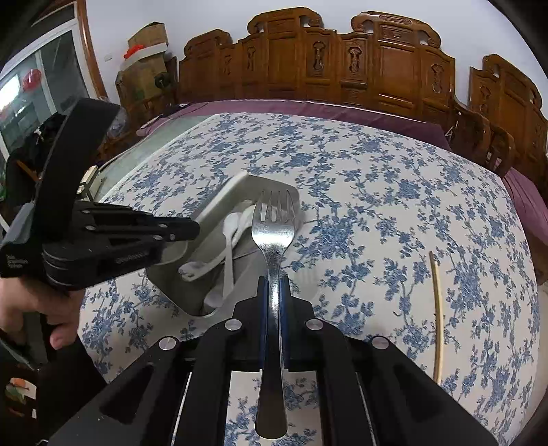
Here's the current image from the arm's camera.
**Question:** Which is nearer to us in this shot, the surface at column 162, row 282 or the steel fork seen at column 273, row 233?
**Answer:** the steel fork seen at column 273, row 233

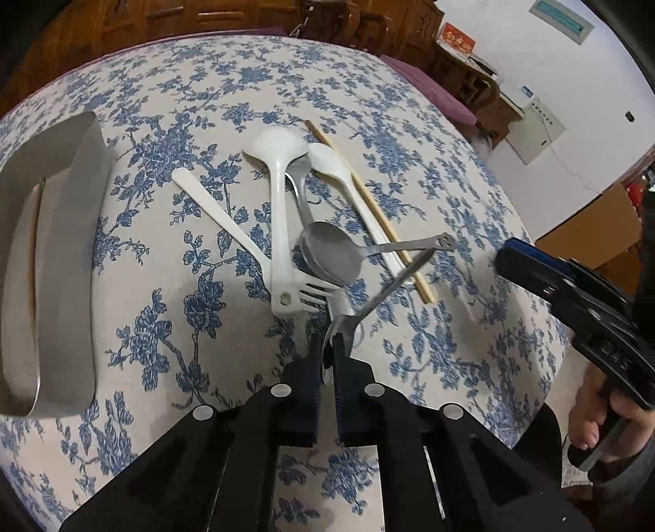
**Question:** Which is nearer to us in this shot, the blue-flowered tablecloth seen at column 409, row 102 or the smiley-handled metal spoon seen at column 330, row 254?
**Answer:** the smiley-handled metal spoon

